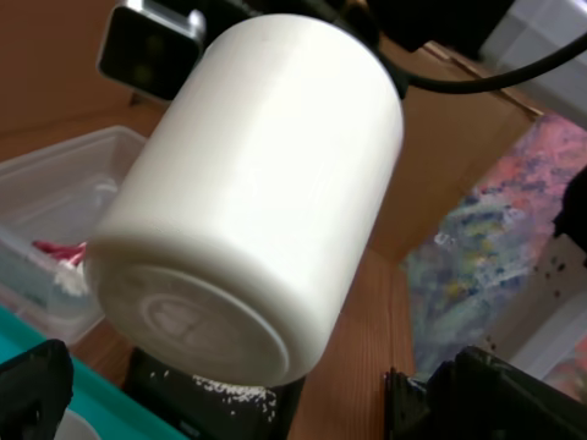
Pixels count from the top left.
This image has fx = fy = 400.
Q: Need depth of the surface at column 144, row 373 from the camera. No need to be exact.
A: 404 millimetres.
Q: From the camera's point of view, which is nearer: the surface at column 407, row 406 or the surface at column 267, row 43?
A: The surface at column 267, row 43.
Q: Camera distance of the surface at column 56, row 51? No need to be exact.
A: 615 millimetres.
